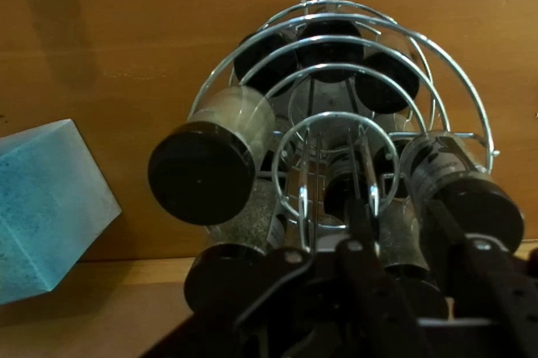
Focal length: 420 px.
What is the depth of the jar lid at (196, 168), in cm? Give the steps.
Real size ≈ 4.3 cm
Edges: (166, 138), (239, 211)
Size in pixels = √((239 - 166)² + (211 - 138)²) = 103 px
Distance = focal length × real size / size in pixels = 420 × 4.3 / 103 = 17.5 cm
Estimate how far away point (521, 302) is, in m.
0.09
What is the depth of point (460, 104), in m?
0.39
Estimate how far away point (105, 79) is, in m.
0.38
